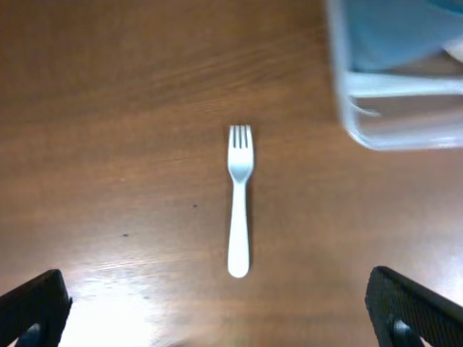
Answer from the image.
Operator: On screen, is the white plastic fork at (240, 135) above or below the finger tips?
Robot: Above
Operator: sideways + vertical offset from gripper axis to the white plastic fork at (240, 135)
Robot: 0.8 inches to the right; 1.2 inches down
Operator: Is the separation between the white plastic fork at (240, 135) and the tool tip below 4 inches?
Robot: Nope
